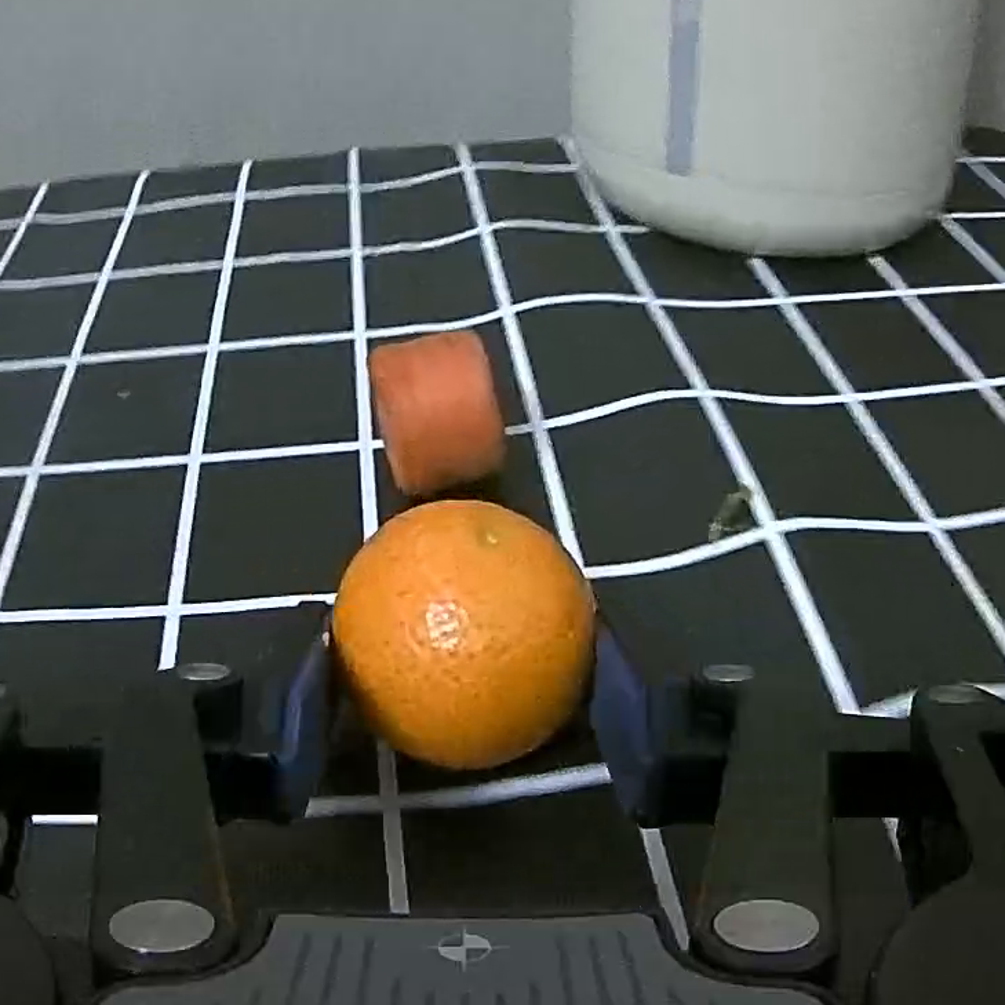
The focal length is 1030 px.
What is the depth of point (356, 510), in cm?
20.7
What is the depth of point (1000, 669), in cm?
16.1
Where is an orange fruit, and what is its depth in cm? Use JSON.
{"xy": [462, 607], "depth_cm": 12.2}
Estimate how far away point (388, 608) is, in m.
0.125
